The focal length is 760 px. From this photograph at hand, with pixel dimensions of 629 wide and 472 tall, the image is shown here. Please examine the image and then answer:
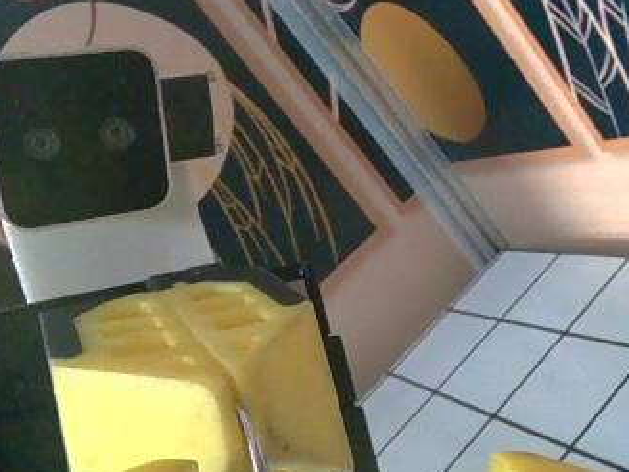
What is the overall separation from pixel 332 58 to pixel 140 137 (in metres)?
0.69

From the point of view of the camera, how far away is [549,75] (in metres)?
0.64

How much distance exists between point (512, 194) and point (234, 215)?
308 millimetres

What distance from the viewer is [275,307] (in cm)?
15.4

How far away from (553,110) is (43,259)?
1.869ft

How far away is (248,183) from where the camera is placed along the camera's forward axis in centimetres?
84.7

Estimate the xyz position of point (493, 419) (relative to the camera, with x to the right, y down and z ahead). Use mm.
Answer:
(152, 155, 641)

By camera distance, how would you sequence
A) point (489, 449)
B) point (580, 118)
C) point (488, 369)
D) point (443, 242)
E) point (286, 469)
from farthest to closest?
point (443, 242) > point (488, 369) > point (580, 118) > point (489, 449) > point (286, 469)

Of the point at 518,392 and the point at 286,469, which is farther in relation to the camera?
the point at 518,392

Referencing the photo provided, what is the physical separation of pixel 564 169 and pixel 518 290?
13.8cm

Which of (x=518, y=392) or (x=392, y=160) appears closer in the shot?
(x=518, y=392)

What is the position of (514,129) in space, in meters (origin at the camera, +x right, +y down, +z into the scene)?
(0.198, -0.105, 0.742)

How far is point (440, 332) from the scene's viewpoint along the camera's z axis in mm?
829

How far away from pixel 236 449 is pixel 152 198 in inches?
3.95

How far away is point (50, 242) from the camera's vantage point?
0.19 m

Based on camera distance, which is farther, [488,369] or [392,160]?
[392,160]

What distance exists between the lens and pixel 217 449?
115mm

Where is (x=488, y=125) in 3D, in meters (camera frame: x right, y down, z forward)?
(0.178, -0.113, 0.772)

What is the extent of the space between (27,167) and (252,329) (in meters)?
0.08

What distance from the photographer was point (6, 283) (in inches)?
10.29

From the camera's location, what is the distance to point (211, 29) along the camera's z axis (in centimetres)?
83.0

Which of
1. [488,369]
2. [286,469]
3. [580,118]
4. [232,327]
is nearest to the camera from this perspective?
[286,469]

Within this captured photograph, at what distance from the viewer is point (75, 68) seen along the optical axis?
0.19 metres
